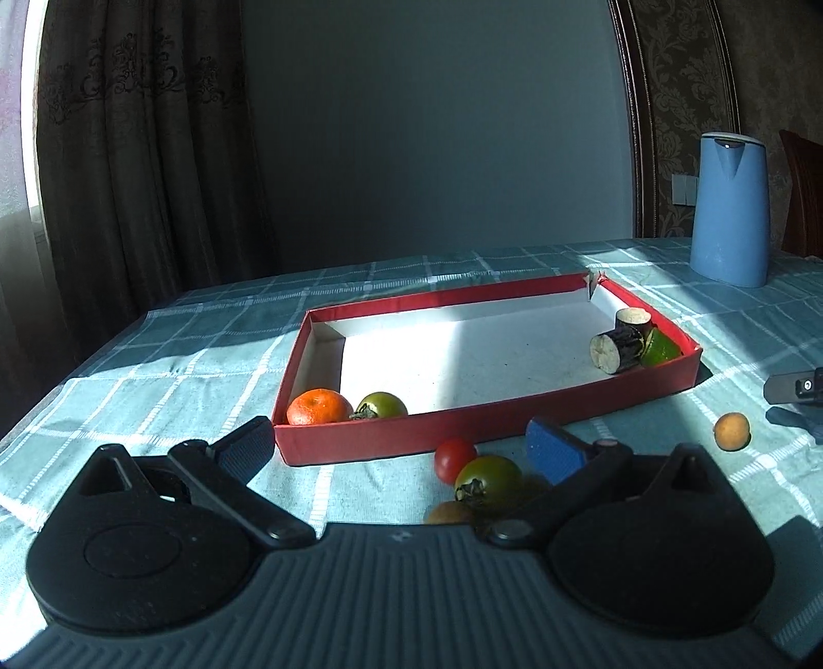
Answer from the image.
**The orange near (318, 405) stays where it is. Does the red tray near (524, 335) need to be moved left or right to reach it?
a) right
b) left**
b

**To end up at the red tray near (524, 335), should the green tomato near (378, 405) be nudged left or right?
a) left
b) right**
b

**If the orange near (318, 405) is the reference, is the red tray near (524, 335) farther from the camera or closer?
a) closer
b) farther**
b

